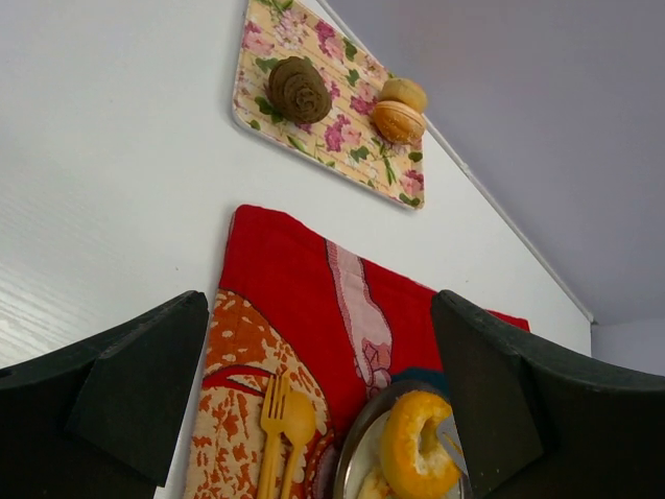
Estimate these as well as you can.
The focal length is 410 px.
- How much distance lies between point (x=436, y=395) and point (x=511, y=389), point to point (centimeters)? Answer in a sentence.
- The estimated distance from point (x=511, y=389) to point (x=436, y=395) is 35.1 cm.
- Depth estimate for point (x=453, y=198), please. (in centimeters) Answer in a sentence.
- Seen from the camera, point (x=453, y=198) lies at a depth of 65.6 cm.
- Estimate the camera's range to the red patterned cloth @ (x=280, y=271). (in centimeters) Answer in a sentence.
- The range from the camera to the red patterned cloth @ (x=280, y=271) is 38.4 cm.
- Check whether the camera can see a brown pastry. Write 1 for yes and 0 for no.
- 1
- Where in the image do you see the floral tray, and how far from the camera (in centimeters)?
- (x=342, y=140), 50.8 cm
